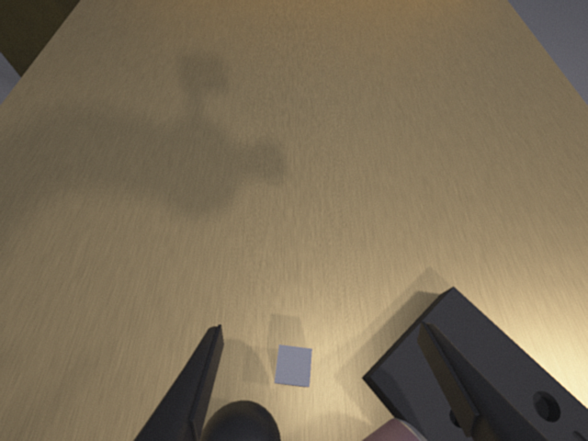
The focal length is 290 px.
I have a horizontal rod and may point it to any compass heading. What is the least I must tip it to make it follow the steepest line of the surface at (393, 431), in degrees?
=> 71°
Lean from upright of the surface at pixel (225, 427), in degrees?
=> 55°
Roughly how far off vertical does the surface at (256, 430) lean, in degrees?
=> 52°
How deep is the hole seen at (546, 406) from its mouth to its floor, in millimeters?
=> 11 millimeters
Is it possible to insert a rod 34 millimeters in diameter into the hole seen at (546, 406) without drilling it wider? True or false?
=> false
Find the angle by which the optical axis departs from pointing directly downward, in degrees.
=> 31°
